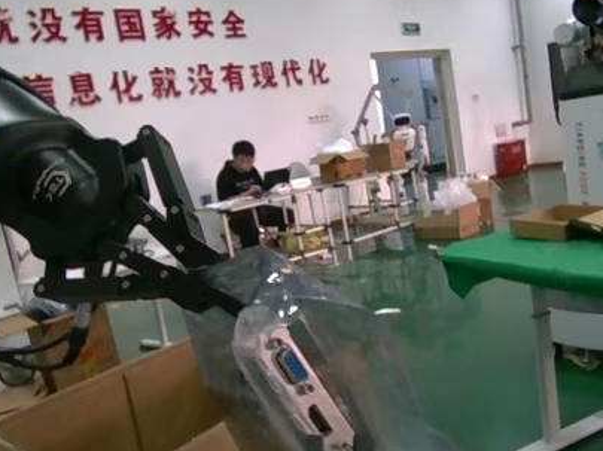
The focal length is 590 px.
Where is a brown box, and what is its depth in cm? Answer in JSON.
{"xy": [338, 165], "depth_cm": 479.8}
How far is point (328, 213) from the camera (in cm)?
571.4
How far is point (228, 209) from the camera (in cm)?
442.6
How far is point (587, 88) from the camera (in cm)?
229.2
